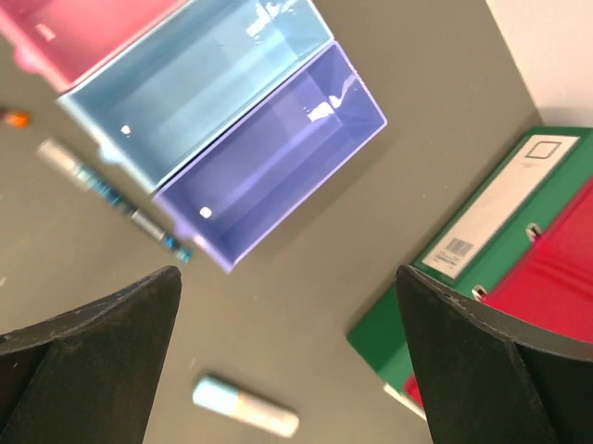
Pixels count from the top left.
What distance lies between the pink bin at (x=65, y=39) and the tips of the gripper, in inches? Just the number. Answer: 10.1
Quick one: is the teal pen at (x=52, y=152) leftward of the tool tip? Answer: Yes.
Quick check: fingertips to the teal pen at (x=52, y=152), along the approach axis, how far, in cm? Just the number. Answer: 14.2
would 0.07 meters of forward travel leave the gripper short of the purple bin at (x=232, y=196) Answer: Yes.
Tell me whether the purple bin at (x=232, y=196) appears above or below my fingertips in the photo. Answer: Above.
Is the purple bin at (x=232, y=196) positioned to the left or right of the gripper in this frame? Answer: left
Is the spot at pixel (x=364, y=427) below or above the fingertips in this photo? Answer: Below.
